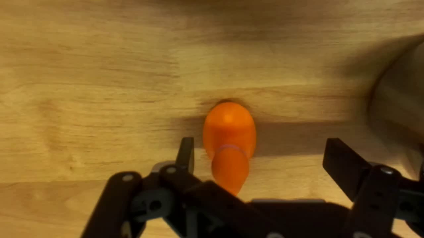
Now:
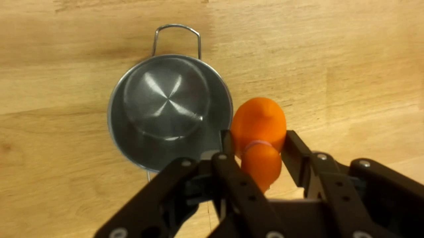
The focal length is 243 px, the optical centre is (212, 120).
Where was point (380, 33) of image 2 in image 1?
out of view
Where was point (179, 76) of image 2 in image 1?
out of view
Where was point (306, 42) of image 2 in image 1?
out of view
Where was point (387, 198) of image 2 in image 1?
on the gripper
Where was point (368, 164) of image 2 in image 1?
on the gripper
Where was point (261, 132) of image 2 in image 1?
moved
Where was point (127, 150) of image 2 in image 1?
moved
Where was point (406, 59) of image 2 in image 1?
out of view
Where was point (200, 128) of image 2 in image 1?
out of view
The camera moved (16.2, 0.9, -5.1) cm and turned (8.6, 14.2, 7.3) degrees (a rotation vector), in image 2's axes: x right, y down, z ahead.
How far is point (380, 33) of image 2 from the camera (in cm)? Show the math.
Same point in image 1: out of view, so can't triangulate
Depth ≈ 28.1 cm
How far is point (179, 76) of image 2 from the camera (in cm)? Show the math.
Same point in image 1: out of view, so can't triangulate
Depth ≈ 22.9 cm
